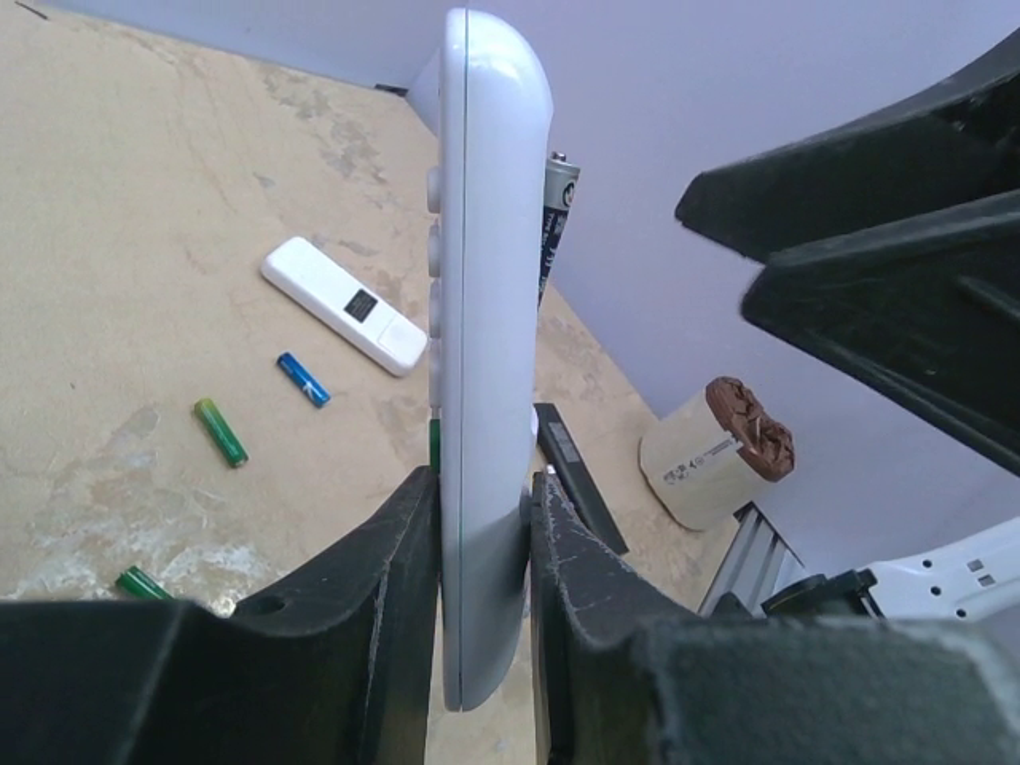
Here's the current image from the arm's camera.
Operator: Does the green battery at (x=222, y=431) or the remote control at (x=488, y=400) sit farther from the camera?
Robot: That would be the green battery.
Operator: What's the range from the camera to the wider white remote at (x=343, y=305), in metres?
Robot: About 0.466 m.
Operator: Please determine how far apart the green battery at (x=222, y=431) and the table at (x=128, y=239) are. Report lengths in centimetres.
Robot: It comes to 15.4 cm.
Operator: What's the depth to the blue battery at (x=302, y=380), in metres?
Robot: Looks like 0.412 m.
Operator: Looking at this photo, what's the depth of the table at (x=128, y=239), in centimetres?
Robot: It's roughly 39.5 cm from the lens.
